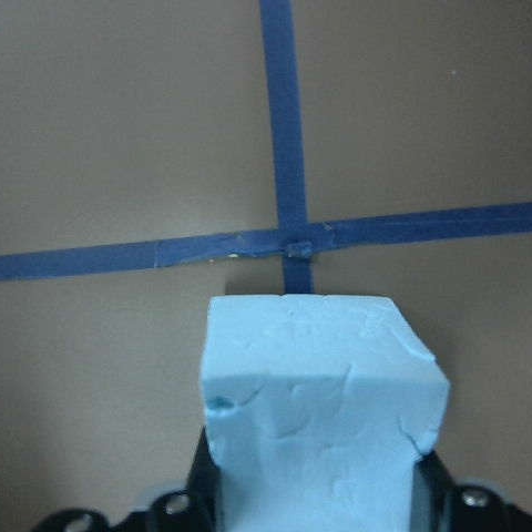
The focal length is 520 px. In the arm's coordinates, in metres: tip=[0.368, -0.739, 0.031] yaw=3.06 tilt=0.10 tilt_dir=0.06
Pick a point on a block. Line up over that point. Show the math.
Block: at (325, 392)
Going straight down, the gripper lands at: (309, 451)
Error right in the picture ≈ 0.006 m
Error up in the picture ≈ 0.030 m
Picture right, in the arm's axes = (cos(yaw), sin(yaw)) = (cos(3.06), sin(3.06)) = (-0.997, 0.082)
Picture up, in the arm's axes = (-sin(yaw), cos(yaw)) = (-0.082, -0.997)
Move = error right × picture right + error up × picture up = 0.006 × (-0.997, 0.082) + 0.030 × (-0.082, -0.997) = (-0.008, -0.029) m
Goal = tip + move = (0.368, -0.739) + (-0.008, -0.029) = (0.360, -0.768) m
Length of the move = √((-0.008)² + (-0.029)²) = 0.030 m
Lined up before moving (within 0.02 m)? 0.030 ≥ 0.02, so no
